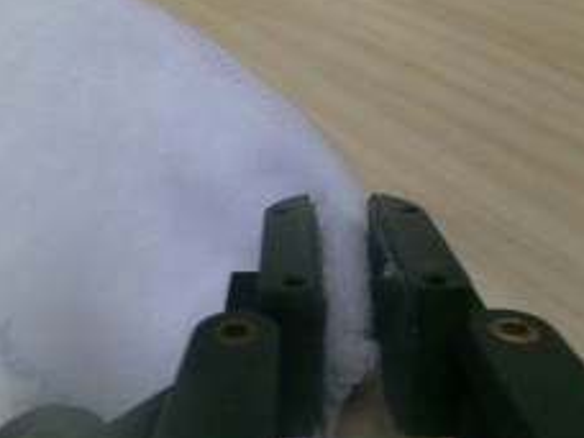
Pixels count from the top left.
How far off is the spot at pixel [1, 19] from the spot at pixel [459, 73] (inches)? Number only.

5.0

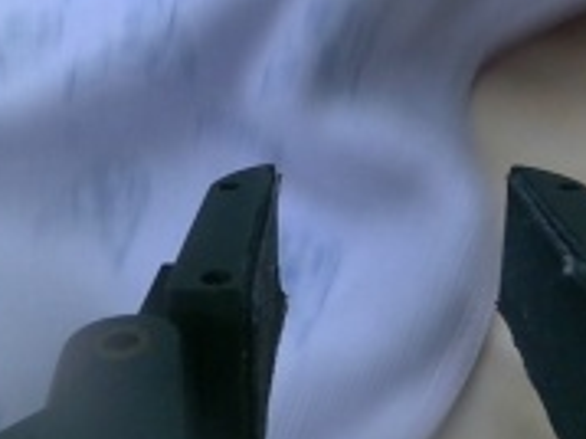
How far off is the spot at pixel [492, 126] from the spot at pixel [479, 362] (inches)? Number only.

2.2

